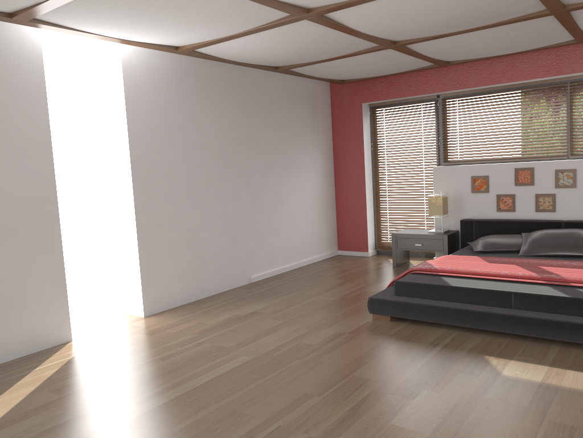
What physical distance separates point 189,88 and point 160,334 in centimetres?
243

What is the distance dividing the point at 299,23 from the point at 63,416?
3.09 m

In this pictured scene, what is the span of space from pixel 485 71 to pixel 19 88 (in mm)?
4811

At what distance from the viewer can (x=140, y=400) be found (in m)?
2.93

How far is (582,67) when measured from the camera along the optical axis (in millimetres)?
5263

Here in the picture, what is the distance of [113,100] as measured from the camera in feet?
15.0

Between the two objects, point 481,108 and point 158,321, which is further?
point 481,108

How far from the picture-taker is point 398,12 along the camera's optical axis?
3592 mm

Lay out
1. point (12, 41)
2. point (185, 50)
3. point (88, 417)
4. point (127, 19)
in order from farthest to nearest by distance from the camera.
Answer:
point (185, 50) → point (12, 41) → point (127, 19) → point (88, 417)

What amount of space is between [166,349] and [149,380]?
550 mm

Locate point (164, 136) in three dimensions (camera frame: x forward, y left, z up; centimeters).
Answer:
(481, 121, 79)

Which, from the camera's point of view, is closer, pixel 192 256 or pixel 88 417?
pixel 88 417

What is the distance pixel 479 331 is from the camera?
3.76m

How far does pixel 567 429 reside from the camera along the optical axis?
7.73 ft

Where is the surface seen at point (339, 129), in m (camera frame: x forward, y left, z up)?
(7.09, -0.68, 1.26)

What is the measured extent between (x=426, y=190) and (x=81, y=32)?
4576 millimetres

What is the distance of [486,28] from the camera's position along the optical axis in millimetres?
4259

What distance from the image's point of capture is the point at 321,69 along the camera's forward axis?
18.3 ft

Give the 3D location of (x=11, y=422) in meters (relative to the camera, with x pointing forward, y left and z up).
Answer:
(2.75, 1.52, -1.11)

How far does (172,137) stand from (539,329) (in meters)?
3.54

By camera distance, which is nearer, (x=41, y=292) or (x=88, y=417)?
(x=88, y=417)

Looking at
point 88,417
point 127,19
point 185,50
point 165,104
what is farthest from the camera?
point 165,104

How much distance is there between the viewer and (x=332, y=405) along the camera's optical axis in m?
2.73
